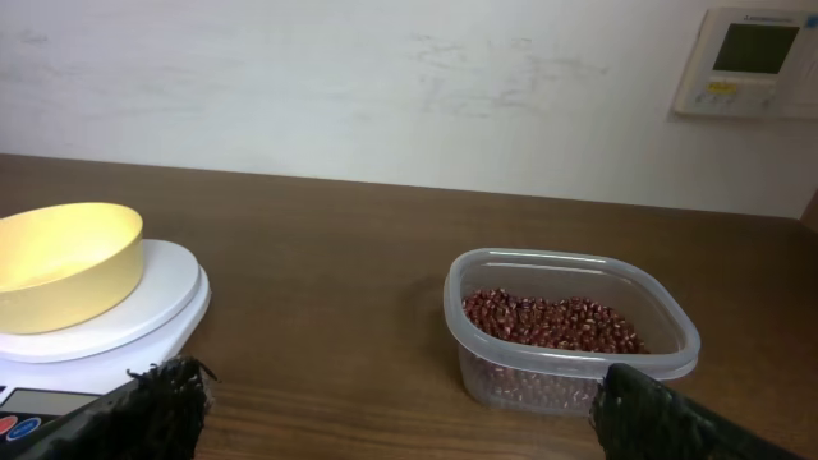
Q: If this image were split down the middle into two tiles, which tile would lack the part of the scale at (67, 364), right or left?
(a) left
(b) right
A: (b) right
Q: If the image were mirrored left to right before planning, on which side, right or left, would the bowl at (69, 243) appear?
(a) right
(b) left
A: (a) right
